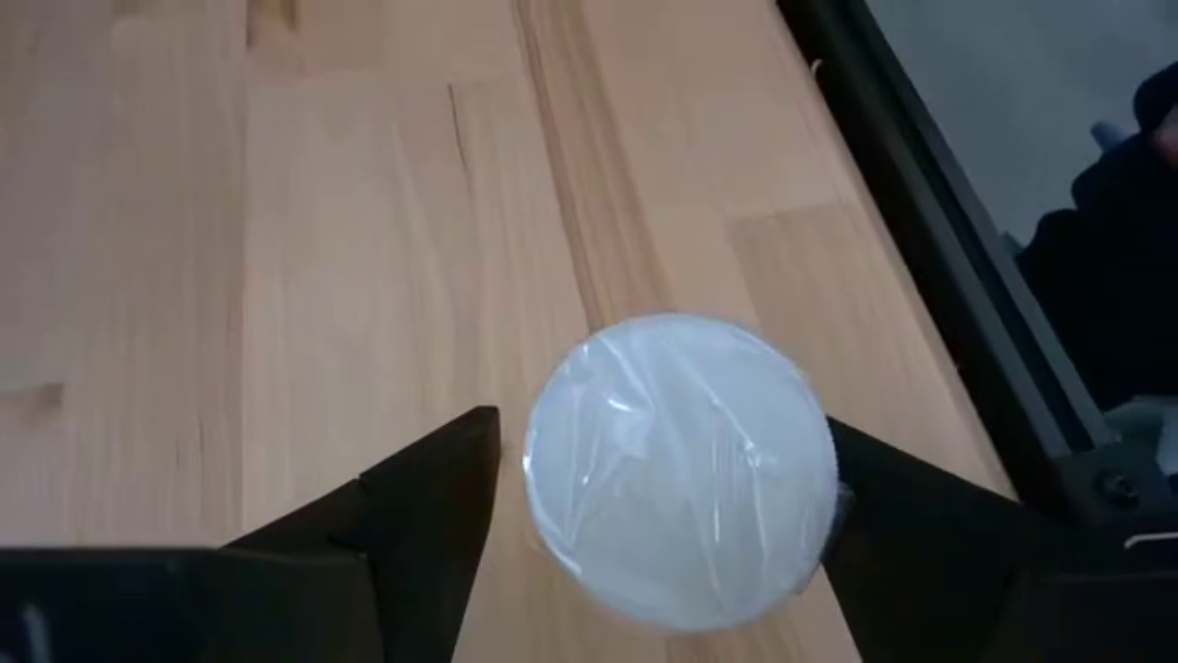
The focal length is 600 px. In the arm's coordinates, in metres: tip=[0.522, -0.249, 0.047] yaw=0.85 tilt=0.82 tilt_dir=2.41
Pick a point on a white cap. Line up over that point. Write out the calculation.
White cap: at (681, 470)
Spot straight below the gripper: (649, 441)
Offset right in the image: about 0.002 m
Offset up in the image: about -0.011 m
Image right, in the arm's axes = (cos(yaw), sin(yaw)) = (cos(0.85), sin(0.85)) = (0.660, 0.751)
Image up, in the arm's axes = (-sin(yaw), cos(yaw)) = (-0.751, 0.660)
Move = offset right * image right + offset up * image up = 0.002 * (0.660, 0.751) + (-0.011) * (-0.751, 0.660) = (0.010, -0.006) m
Goal = tip + move = (0.522, -0.249) + (0.010, -0.006) = (0.532, -0.255) m
Length of the move = sqrt(0.010^2 + (-0.006)^2) = 0.012 m
Lined up to begin with (within 0.02 m)? 0.012 < 0.02, so yes
